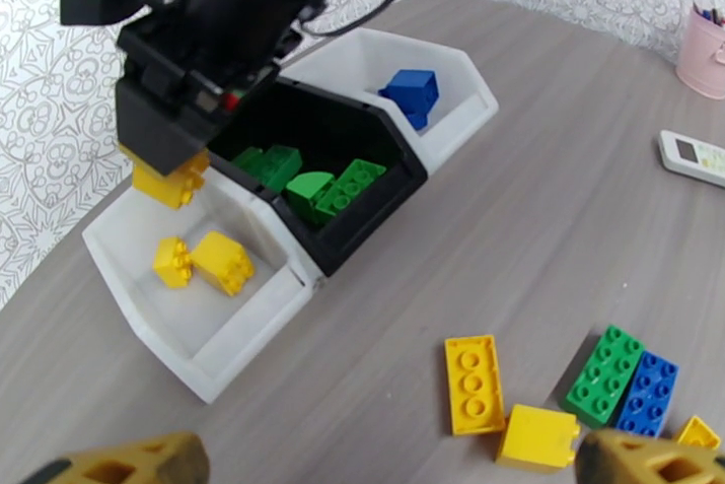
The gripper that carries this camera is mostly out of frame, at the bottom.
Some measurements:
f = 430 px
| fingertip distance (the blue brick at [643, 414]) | 20.7 cm |
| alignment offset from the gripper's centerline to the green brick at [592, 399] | 12.8 cm right / 9.5 cm down |
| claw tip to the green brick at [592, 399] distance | 18.9 cm |
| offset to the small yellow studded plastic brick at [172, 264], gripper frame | 17.3 cm left / 6.8 cm down / 22.7 cm forward |
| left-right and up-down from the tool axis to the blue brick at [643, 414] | 16.1 cm right / 9.9 cm down |
